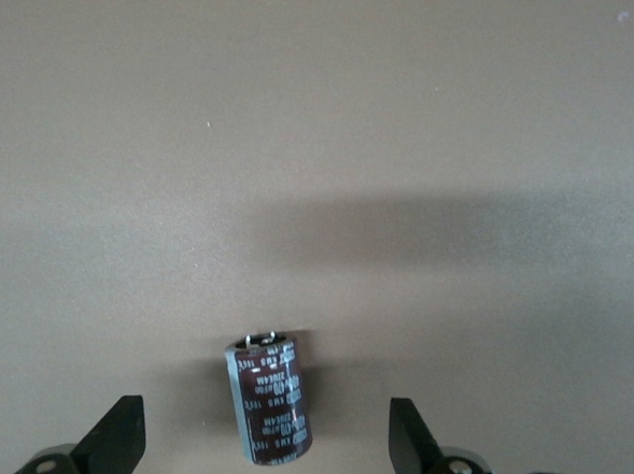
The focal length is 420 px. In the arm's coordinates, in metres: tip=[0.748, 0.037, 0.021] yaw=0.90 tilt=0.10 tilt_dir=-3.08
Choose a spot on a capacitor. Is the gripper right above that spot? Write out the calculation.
Capacitor: pixel (266, 384)
Spot straight below the gripper: (266, 419)
Offset right in the picture ≈ 0.000 m
Offset up in the picture ≈ 0.016 m
Picture right, in the arm's axes = (cos(yaw), sin(yaw)) = (cos(0.90), sin(0.90)) = (0.622, 0.783)
Picture up, in the arm's axes = (-sin(yaw), cos(yaw)) = (-0.783, 0.622)
Move = offset right × picture right + offset up × picture up = 0.000 × (0.622, 0.783) + 0.016 × (-0.783, 0.622) = (-0.013, 0.010) m
Target = tip + move = (0.748, 0.037) + (-0.013, 0.010) = (0.735, 0.047) m
Length of the move = √((-0.013)² + 0.010²) = 0.016 m
Lined up (within 0.02 m)? 0.016 < 0.02, so yes
